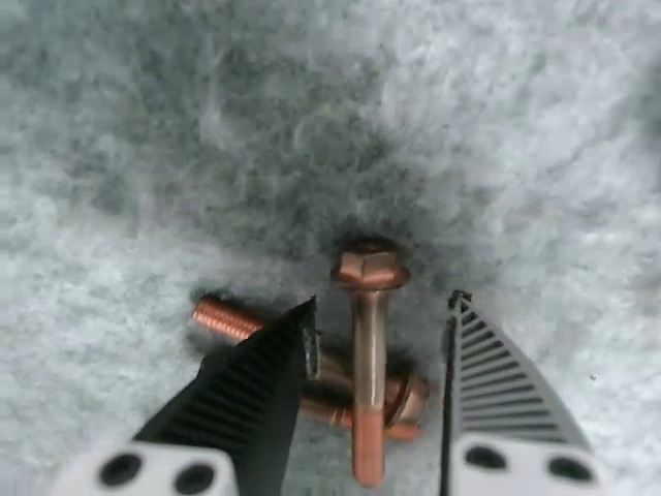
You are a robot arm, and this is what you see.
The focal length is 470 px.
I want to know how far the copper hex-head bolt at (369, 372) is from the camera. I need it in millimeters. Return JSON.
Answer:
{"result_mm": 131}
I want to know how far the spot at (421, 219) is from the camera. I need it in millimeters. Return JSON.
Answer:
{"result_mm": 124}
I want to know how far the spot at (343, 140) is from the camera. I need it in millimeters. Return JSON.
Answer:
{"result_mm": 116}
I want to know how far the spot at (33, 246) is from the camera. I need it in millimeters. Return JSON.
Answer:
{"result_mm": 136}
I want to know how far the spot at (23, 140) is from the camera. I need it in millimeters. Return JSON.
Answer:
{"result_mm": 122}
